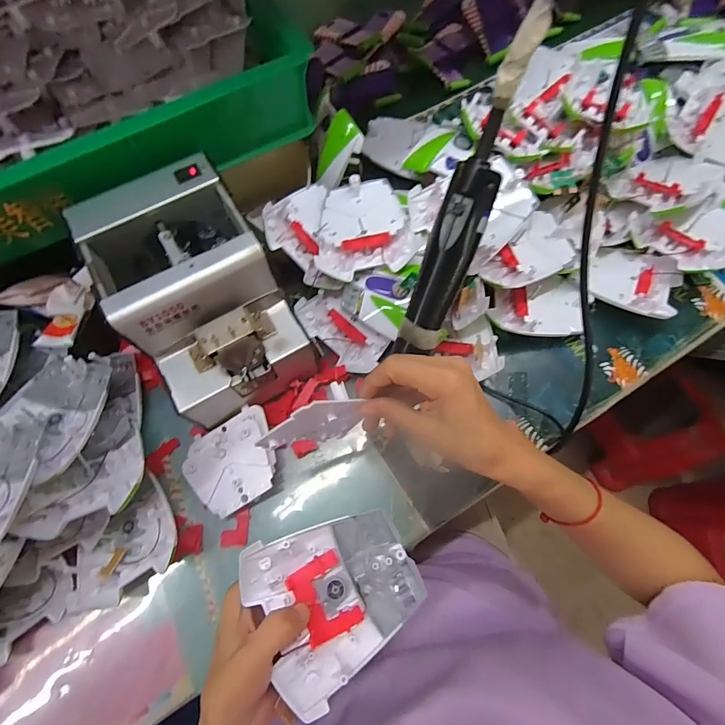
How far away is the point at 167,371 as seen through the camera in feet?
1.111

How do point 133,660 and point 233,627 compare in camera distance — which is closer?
point 233,627

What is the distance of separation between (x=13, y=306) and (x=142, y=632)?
330mm

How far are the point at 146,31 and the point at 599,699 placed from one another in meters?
0.630

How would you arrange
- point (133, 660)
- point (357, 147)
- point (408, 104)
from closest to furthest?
point (133, 660), point (357, 147), point (408, 104)

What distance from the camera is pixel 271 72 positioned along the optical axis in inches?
13.46

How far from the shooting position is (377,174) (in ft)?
1.639

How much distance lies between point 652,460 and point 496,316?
751 mm

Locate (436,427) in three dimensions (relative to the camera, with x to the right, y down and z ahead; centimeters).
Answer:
(5.1, 4.4, 27.1)

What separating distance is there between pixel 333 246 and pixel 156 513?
0.291m

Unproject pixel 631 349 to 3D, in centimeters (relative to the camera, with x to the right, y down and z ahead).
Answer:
(28.7, -1.4, 42.4)

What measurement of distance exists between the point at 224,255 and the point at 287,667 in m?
0.285

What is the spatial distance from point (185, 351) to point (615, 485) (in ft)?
3.670

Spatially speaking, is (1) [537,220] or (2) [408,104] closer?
(1) [537,220]

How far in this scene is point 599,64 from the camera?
1.551 feet

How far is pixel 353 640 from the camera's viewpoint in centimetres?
25.9

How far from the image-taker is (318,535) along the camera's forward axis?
284 millimetres

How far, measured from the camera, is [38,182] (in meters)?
0.302

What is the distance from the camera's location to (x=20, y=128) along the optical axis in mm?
331

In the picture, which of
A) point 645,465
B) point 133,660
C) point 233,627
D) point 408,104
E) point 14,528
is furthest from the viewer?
point 645,465

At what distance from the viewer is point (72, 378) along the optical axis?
36.4 cm

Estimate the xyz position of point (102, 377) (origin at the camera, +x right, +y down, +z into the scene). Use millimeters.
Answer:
(-238, 14, 366)

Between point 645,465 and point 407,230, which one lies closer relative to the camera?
point 407,230
